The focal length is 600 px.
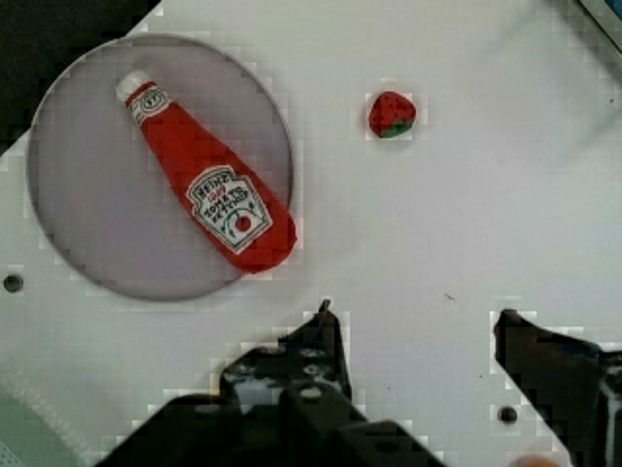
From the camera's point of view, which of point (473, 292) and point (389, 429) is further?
point (473, 292)

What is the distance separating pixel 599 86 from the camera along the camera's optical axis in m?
0.568

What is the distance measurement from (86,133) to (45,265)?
0.123m

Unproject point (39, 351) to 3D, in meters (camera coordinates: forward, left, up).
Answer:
(0.543, 0.245, -0.106)

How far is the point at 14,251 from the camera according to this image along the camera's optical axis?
1.743 ft

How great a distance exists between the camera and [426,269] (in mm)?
561

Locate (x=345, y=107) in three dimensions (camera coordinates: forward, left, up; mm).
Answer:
(551, -31, 116)

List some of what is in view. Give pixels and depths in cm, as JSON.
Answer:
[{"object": "small round red strawberry-like fruit", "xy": [391, 113], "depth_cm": 55.2}, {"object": "large flat round mauve-grey plate", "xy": [88, 234], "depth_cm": 53.1}, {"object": "big white flat tabletop", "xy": [467, 224], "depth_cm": 56.6}]

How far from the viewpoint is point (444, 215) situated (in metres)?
0.563

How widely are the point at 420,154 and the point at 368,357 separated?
0.194 meters

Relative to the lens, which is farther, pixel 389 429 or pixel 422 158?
pixel 422 158

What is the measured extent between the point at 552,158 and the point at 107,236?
419 millimetres

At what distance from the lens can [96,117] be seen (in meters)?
0.524

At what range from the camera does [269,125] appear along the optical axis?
0.550 meters

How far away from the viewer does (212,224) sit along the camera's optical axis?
1.638 feet

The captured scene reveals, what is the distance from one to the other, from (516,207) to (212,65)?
12.34 inches

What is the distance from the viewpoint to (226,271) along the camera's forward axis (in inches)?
21.37
